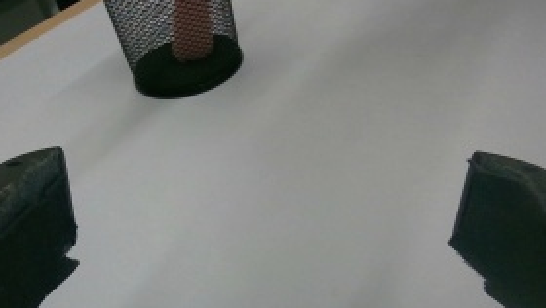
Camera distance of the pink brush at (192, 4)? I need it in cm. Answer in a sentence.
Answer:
The pink brush at (192, 4) appears at a camera distance of 27.4 centimeters.
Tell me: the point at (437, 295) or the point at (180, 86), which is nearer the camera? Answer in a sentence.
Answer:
Comparing the point at (437, 295) with the point at (180, 86), the nearer to the camera is the point at (437, 295).
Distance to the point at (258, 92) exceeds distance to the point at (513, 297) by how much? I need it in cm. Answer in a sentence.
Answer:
The distance from the camera to the point at (258, 92) exceeds that to the point at (513, 297) by 19.9 centimeters.
